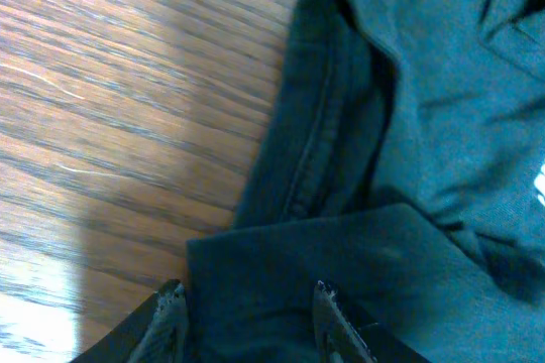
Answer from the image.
Give the along-axis distance from the fingertip plane to the bluer garment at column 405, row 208.
roughly 0.019 m
In camera terms, does the TCP go up or down to point at the bluer garment?
up
lateral offset of the bluer garment from the gripper fingers?
0.049 m right
